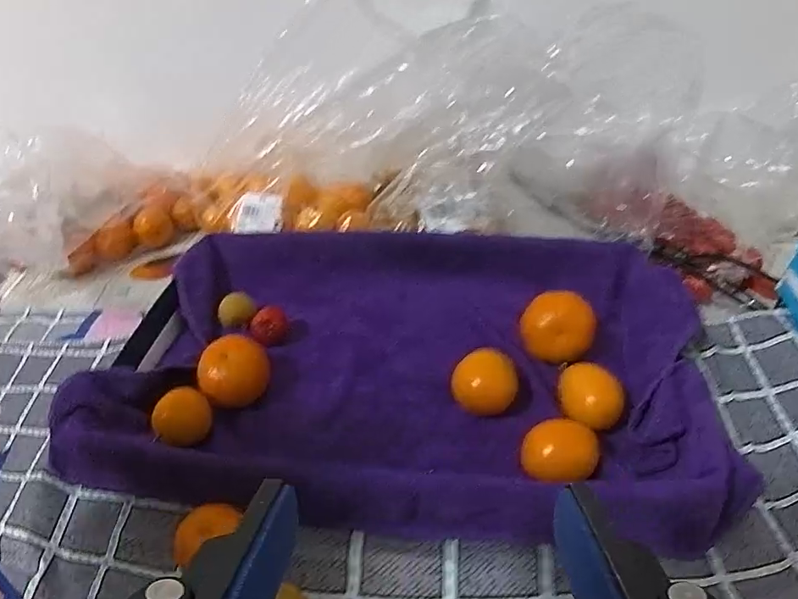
* **the orange at (554,326) width:** 4.4 centimeters.
* **the purple towel at (357,422) z distance from camera:** 27.4 centimeters.
* **the purple towel at (357,422) / the orange at (554,326) distance:** 12.0 centimeters.
